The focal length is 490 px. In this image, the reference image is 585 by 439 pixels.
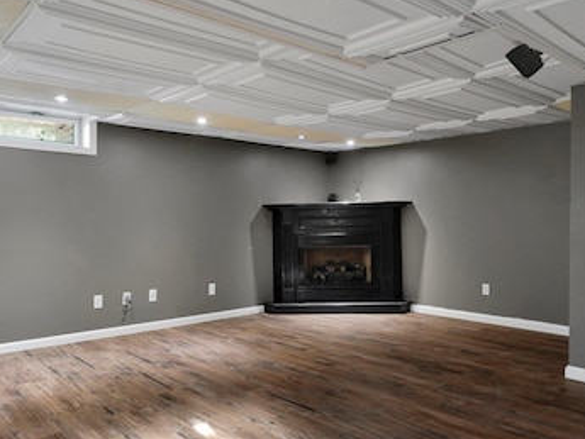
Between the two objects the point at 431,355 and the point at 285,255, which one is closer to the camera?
the point at 431,355

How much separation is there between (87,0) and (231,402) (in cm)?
254

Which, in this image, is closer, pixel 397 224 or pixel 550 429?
pixel 550 429

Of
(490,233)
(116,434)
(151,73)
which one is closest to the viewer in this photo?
(116,434)

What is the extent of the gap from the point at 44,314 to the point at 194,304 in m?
1.75

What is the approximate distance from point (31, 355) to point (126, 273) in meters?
1.27

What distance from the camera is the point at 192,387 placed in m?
3.55

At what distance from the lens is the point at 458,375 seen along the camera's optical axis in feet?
12.9

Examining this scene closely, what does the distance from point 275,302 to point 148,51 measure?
172 inches

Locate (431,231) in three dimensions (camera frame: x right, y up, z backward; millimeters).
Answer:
(1813, -176, -6606)

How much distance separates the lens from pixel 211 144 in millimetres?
6085

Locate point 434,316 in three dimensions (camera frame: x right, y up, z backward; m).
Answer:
(1.82, -1.27, -6.41)

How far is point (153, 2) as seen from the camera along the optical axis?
89.6 inches

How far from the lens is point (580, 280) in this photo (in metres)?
3.91

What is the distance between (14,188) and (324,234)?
3.85 m

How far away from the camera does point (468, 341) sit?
509 cm

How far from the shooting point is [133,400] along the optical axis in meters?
3.23

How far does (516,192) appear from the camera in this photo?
5.86m

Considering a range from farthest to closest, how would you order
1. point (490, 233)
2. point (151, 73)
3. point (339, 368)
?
point (490, 233) → point (339, 368) → point (151, 73)

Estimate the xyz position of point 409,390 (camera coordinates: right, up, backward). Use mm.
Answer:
(838, -1253, -3554)

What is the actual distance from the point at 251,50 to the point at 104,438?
2.42 meters

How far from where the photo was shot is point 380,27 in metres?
2.62

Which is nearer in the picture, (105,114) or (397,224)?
(105,114)
